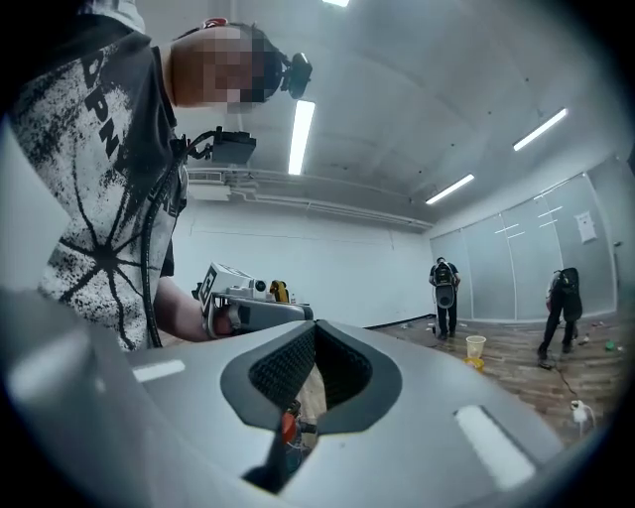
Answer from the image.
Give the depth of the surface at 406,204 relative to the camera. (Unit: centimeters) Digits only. 409.4
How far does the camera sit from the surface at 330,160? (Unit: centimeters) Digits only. 287.3
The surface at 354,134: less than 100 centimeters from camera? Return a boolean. False
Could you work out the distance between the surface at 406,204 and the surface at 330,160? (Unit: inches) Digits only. 108.6
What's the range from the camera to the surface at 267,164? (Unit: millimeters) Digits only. 2973
